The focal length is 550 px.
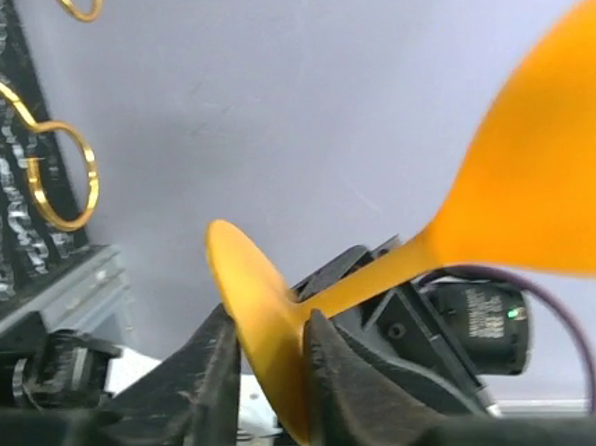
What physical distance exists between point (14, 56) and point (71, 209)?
20.2 cm

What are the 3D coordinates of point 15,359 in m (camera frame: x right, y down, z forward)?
(-0.282, 0.136, 0.523)

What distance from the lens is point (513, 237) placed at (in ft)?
0.456

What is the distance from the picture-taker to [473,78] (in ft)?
2.029

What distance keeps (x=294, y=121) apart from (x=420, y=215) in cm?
19.6

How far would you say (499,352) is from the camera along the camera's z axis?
12.26 inches

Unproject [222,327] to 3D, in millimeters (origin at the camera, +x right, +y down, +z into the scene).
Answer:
(-18, 25, 128)

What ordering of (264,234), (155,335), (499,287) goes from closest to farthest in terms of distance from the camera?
(499,287) < (264,234) < (155,335)

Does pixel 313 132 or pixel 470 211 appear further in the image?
pixel 313 132

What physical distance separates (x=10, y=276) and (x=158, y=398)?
602mm

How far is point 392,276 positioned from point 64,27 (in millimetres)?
687

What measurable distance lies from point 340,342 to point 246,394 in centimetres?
48.7

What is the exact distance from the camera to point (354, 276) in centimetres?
15.2

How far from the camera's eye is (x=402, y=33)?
0.618 m

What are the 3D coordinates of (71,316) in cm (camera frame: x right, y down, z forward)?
(-29.7, 12.3, 69.4)

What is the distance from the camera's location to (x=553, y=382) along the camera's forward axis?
739 millimetres

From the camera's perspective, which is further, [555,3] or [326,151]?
[326,151]

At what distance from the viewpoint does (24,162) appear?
64.4 cm

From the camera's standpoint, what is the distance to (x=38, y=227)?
65.3cm

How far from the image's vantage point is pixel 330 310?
158 millimetres

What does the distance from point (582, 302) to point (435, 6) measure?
405mm

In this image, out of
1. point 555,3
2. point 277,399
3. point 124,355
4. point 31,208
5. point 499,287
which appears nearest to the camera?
point 277,399

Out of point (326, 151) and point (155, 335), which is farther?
point (155, 335)
